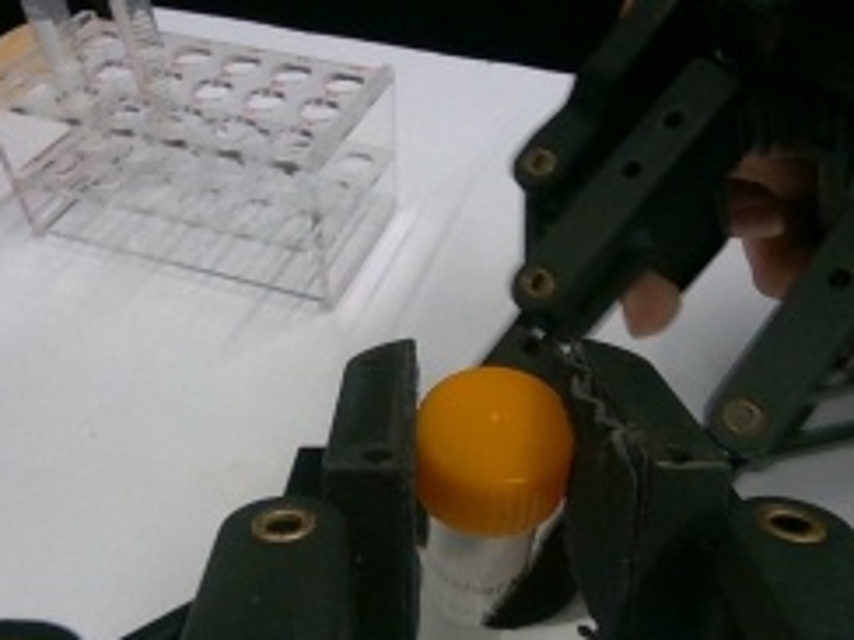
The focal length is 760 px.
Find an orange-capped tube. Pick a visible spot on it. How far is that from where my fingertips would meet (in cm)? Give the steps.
Where the fingertips would meet: pixel (489, 426), depth ~ 11.2 cm
Orange-capped tube: pixel (495, 438), depth ~ 8.6 cm
Forward = object depth - fingertip depth = 8.6 - 11.2 = -2.6 cm
Right of the fingertips ~ -0.2 cm
Down from the fingertips ~ 0.0 cm
Distance = sqrt(forward**2 + right**2 + down**2) = sqrt((-2.6)**2 + (-0.2)**2 + 0.0**2) = 2.6 cm
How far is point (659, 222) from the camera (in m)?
0.139
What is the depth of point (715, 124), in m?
0.129
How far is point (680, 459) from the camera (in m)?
0.076
